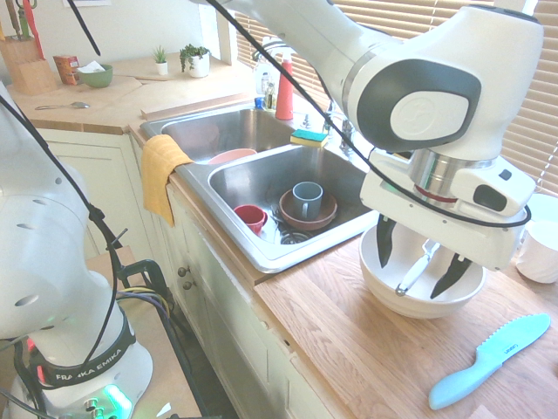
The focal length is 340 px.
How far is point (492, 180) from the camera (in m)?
0.350
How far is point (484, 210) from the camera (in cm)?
36.6
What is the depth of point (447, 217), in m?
0.410
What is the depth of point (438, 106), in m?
0.297
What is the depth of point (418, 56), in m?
0.291
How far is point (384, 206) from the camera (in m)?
0.472
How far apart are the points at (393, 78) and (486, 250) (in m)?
0.233
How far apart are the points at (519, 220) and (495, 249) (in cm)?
4.4
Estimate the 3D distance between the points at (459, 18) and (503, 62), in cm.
5.4
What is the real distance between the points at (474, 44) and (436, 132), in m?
0.077
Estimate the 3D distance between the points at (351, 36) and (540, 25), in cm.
16.9
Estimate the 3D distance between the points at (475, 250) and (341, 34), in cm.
29.0
